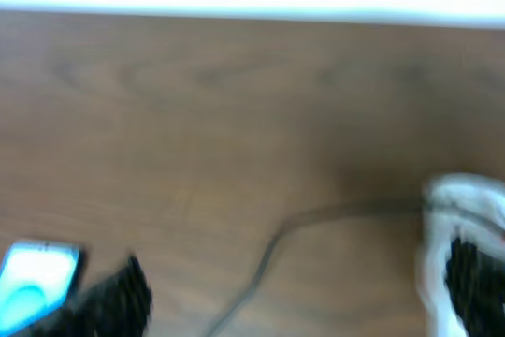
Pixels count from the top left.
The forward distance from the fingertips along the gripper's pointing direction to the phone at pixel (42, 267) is 137 mm.
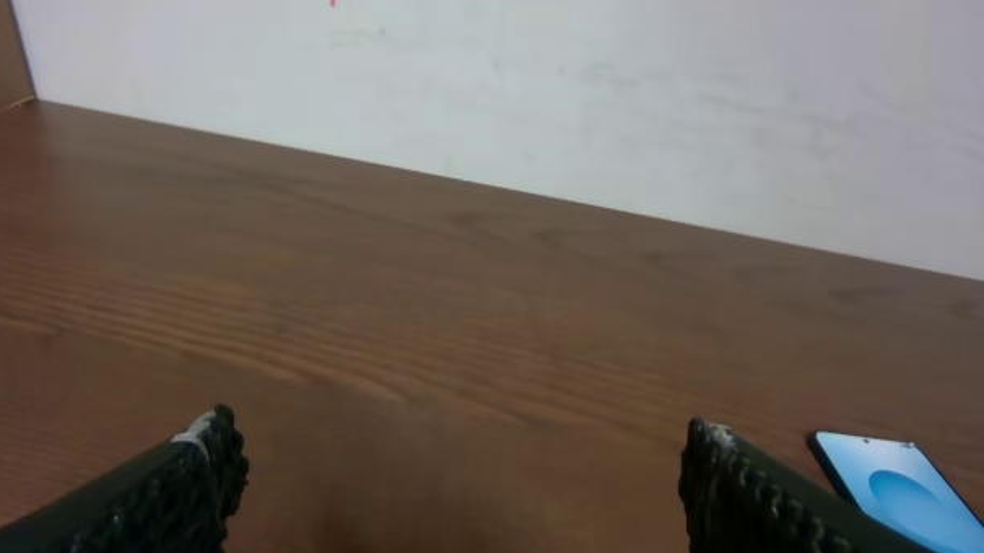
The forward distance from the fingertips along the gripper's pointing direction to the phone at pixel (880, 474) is 160 mm.
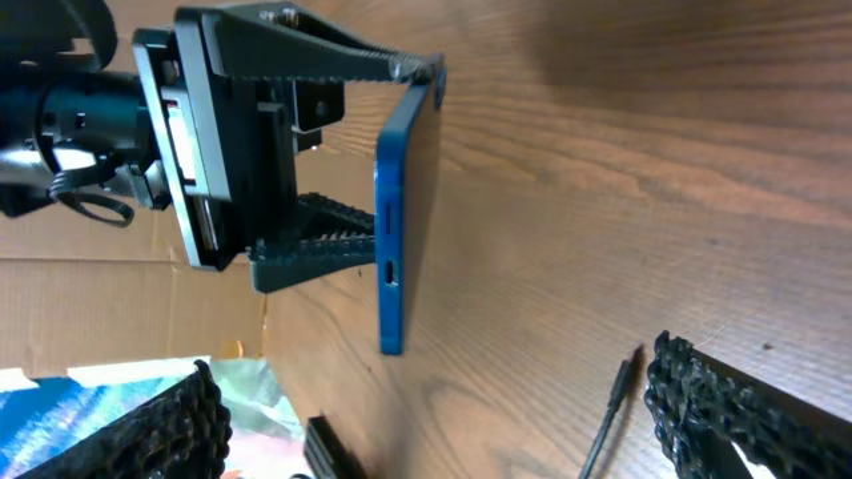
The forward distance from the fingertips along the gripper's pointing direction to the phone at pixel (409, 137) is 51 mm.
